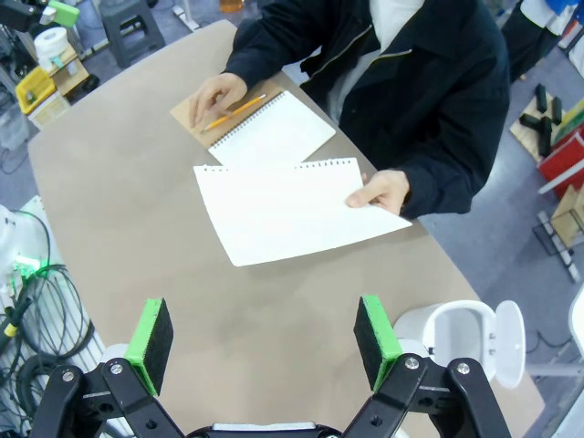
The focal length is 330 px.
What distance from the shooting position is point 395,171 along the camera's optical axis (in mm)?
470

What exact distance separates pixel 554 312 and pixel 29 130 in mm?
3390

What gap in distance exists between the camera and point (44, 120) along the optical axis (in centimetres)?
151.7

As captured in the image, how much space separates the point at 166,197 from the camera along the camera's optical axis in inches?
22.77

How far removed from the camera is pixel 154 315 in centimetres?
11.8

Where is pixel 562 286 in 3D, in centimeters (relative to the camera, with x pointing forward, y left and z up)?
(147.1, -159.5, -34.9)

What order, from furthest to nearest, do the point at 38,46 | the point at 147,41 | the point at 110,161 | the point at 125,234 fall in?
the point at 147,41 > the point at 38,46 > the point at 110,161 > the point at 125,234

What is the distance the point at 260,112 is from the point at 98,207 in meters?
0.374

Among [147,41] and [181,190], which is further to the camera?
[147,41]

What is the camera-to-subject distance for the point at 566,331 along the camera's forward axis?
1.395 meters

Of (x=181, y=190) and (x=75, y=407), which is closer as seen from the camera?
(x=75, y=407)

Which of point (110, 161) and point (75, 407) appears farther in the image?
point (110, 161)

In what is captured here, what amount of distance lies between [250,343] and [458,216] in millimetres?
1417

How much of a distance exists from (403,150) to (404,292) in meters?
0.289

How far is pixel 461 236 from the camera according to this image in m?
1.530

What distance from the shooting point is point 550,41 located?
110.8 centimetres

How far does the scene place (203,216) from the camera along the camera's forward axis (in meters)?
0.571

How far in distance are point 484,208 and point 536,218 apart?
398 millimetres

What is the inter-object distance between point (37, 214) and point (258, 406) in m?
0.718

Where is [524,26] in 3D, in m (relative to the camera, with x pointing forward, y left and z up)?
(1.099, -1.121, 0.973)

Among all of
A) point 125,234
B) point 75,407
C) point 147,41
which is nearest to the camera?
point 75,407

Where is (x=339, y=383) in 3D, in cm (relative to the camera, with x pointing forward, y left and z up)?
(49.7, -7.7, -25.6)

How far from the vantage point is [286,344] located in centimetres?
51.4
